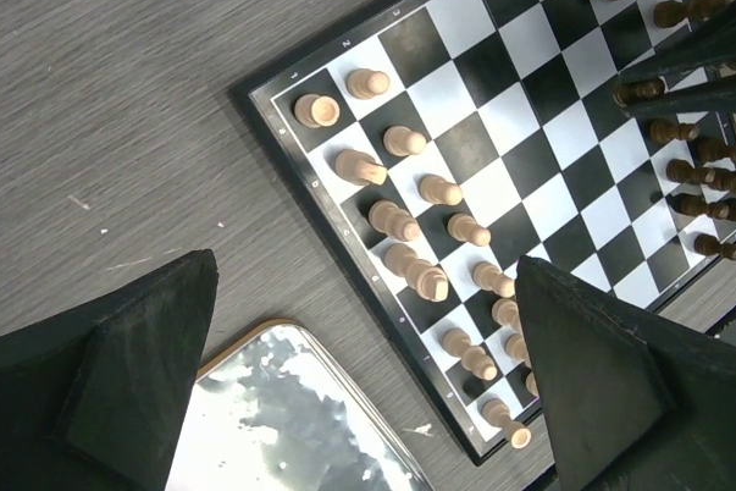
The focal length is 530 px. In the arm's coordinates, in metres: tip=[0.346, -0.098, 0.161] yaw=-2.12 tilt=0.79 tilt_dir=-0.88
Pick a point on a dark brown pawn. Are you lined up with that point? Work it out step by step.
Dark brown pawn: pixel (709, 246)
Spot straight below the gripper: (282, 199)
Gap right in the image ≈ 0.295 m
Gap up in the image ≈ -0.043 m
Image right, in the arm's axes = (cos(yaw), sin(yaw)) = (cos(-2.12), sin(-2.12)) = (-0.522, -0.853)
Image up, in the arm's axes = (-sin(yaw), cos(yaw)) = (0.853, -0.522)
Move = gap right × image right + gap up × image up = 0.295 × (-0.522, -0.853) + (-0.043) × (0.853, -0.522) = (-0.191, -0.229) m
Goal = tip + move = (0.346, -0.098) + (-0.191, -0.229) = (0.155, -0.327) m
Distance to move = √((-0.191)² + (-0.229)²) = 0.298 m
Lined up (within 0.02 m)? 0.298 ≥ 0.02, so no
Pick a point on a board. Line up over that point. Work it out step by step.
Board: pixel (501, 42)
Spot straight below the gripper: (282, 199)
Gap right in the image ≈ 0.121 m
Gap up in the image ≈ 0.087 m
Image right, in the arm's axes = (cos(yaw), sin(yaw)) = (cos(-2.12), sin(-2.12)) = (-0.522, -0.853)
Image up, in the arm's axes = (-sin(yaw), cos(yaw)) = (0.853, -0.522)
Move = gap right × image right + gap up × image up = 0.121 × (-0.522, -0.853) + 0.087 × (0.853, -0.522) = (0.011, -0.149) m
Goal = tip + move = (0.346, -0.098) + (0.011, -0.149) = (0.357, -0.247) m
Distance to move = √(0.011² + (-0.149)²) = 0.149 m
Lined up before the move (within 0.02 m)? 0.149 ≥ 0.02, so no
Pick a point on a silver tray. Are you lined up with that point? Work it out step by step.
Silver tray: pixel (285, 429)
Spot straight below the gripper: (282, 199)
Gap right in the image ≈ -0.001 m
Gap up in the image ≈ -0.134 m
Image right, in the arm's axes = (cos(yaw), sin(yaw)) = (cos(-2.12), sin(-2.12)) = (-0.522, -0.853)
Image up, in the arm's axes = (-sin(yaw), cos(yaw)) = (0.853, -0.522)
Move = gap right × image right + gap up × image up = -0.001 × (-0.522, -0.853) + (-0.134) × (0.853, -0.522) = (-0.114, 0.071) m
Goal = tip + move = (0.346, -0.098) + (-0.114, 0.071) = (0.232, -0.027) m
Distance to move = √((-0.114)² + 0.071²) = 0.134 m
Lined up (within 0.02 m)? 0.134 ≥ 0.02, so no
